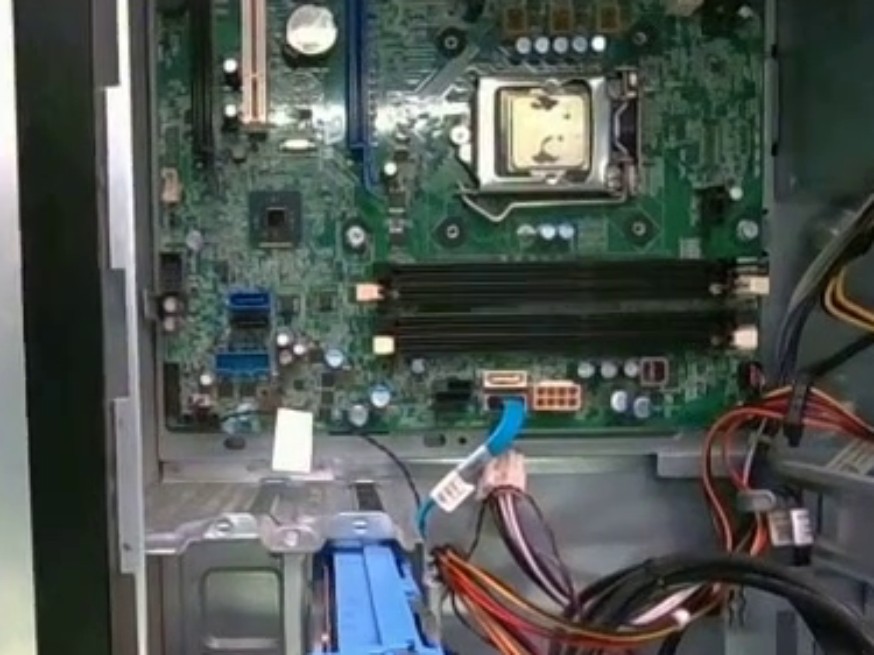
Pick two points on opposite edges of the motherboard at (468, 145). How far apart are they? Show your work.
Physical size ≈ 24.5 cm
Edges: (157, 145), (765, 145)
Size in pixels = 765 - 157 = 608 px
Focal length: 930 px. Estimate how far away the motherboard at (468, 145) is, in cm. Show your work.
Depth = focal length * physical size / size in pixels = 930 * 24.5 / 608 = 37.5 cm
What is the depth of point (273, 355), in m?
0.377
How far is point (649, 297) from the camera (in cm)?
36.8
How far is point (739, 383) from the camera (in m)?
0.369
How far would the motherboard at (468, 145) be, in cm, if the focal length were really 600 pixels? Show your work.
Depth = focal length * physical size / size in pixels = 600 * 24.5 / 608 = 24.2 cm
